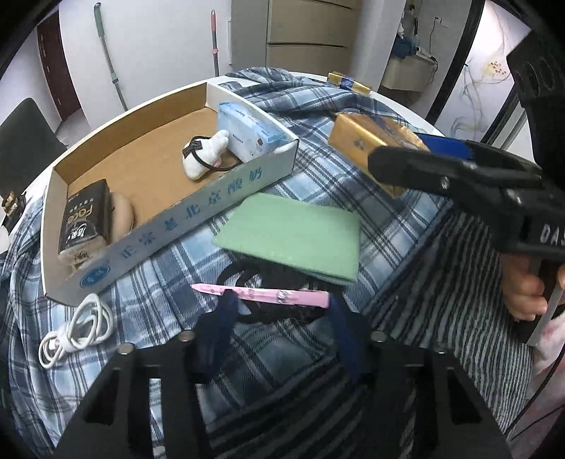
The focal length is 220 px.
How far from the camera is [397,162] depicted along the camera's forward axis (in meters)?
0.083

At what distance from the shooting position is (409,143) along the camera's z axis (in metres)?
0.117

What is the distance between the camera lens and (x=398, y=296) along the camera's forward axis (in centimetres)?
12.1

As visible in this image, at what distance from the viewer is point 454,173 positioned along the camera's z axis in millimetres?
63

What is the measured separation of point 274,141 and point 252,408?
0.185 metres

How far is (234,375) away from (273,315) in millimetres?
46

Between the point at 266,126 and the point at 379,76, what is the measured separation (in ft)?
5.339

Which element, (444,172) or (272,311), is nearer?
(444,172)

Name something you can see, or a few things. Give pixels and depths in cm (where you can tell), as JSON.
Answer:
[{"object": "white cable", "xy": [76, 330]}, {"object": "cardboard box", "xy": [177, 215], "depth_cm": 13.5}, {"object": "white soft toy", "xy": [205, 157], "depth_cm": 17.4}, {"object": "black tissue pack", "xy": [83, 221]}, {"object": "blue tissue pack", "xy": [247, 129], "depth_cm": 16.4}, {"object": "pink pen", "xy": [261, 294], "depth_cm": 12.2}]

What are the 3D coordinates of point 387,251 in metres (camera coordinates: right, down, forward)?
(0.088, 0.011, 0.167)

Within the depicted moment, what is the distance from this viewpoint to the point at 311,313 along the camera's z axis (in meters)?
0.123

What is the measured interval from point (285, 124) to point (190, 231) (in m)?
0.175

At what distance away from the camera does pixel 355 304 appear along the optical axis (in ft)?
0.454

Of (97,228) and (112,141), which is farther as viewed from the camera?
(112,141)

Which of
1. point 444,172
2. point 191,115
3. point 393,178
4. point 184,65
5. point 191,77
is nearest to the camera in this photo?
point 444,172

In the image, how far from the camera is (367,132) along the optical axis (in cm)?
9.5

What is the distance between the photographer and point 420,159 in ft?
0.246

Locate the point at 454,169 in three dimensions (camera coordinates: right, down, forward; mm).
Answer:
(68, -27, 63)
